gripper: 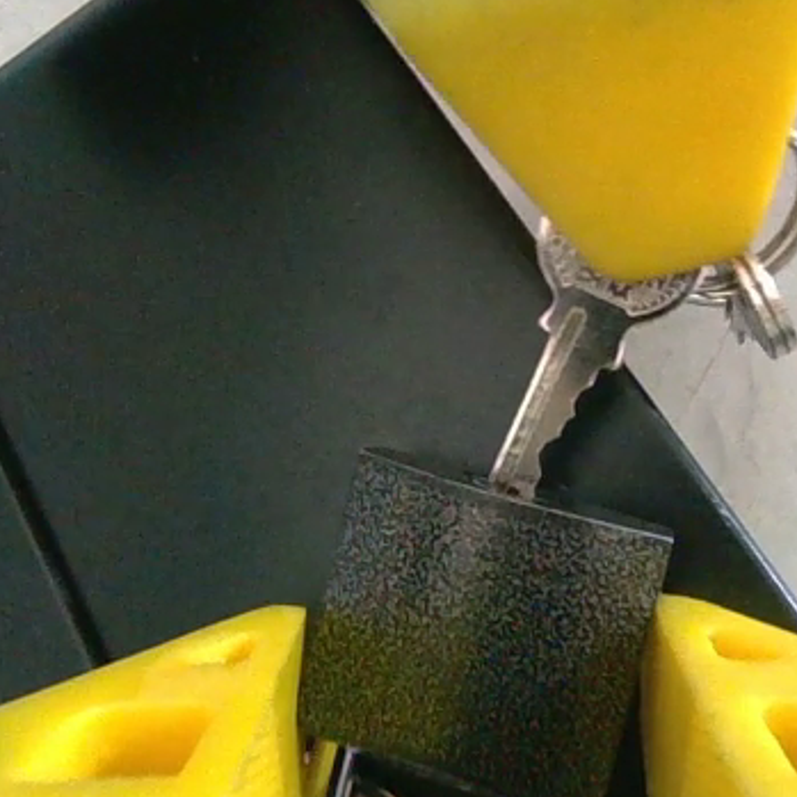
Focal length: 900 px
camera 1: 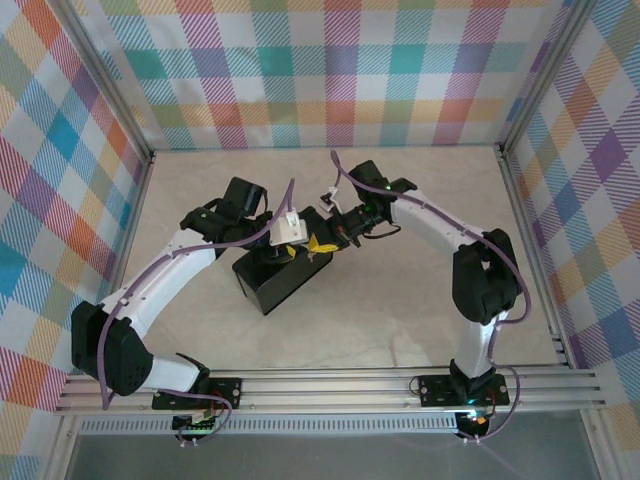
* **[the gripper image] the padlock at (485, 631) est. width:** 3.0 cm
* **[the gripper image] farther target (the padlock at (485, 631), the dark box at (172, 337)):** the dark box
